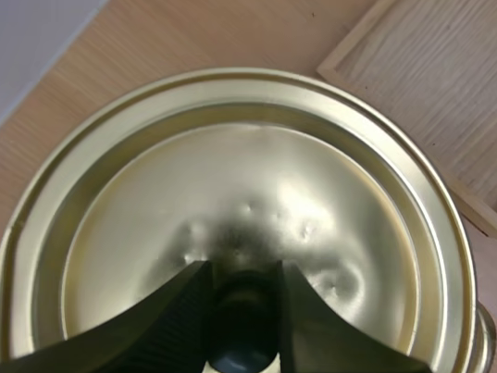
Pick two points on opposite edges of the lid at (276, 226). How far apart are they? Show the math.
True size ≈ 17.9 cm
Edge pixels: (19, 205), (467, 243)
Size in the image = √((467 - 19)² + (243 - 205)²) = 450 px
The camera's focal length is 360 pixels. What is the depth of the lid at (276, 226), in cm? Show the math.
Distance = focal length × true size / size in the image = 360 × 17.9 / 450 = 14.3 cm
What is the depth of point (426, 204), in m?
0.149
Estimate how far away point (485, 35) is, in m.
0.237
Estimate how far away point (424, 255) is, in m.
0.152
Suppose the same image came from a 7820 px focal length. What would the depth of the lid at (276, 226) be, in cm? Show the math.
Distance = focal length × true size / size in the image = 7820 × 17.9 / 450 = 311.1 cm
